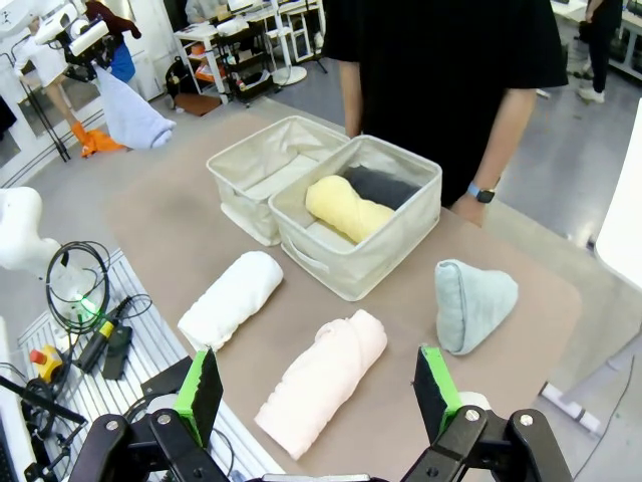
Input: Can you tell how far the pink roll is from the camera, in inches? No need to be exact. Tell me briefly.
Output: The estimated depth of the pink roll from the camera is 20 inches.
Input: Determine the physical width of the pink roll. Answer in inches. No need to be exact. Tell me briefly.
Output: To fit around the pink roll, the fingers should spread 4 inches.
